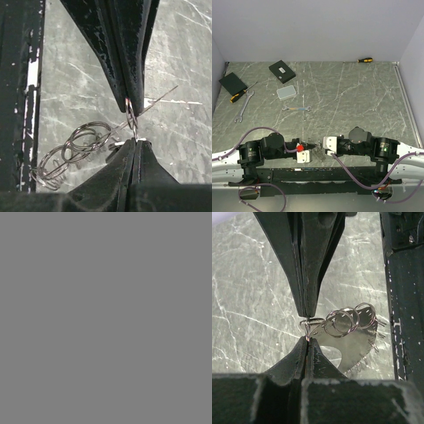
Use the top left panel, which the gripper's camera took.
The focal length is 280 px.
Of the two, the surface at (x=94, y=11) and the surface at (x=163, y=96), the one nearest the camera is the surface at (x=94, y=11).
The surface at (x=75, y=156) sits 32.8 centimetres from the camera.
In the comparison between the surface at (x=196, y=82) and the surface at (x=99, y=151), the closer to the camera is the surface at (x=99, y=151).
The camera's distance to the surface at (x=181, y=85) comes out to 38.7 centimetres.
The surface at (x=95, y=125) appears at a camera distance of 34.2 centimetres.
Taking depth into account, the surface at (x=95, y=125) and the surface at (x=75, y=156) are 4.3 centimetres apart.
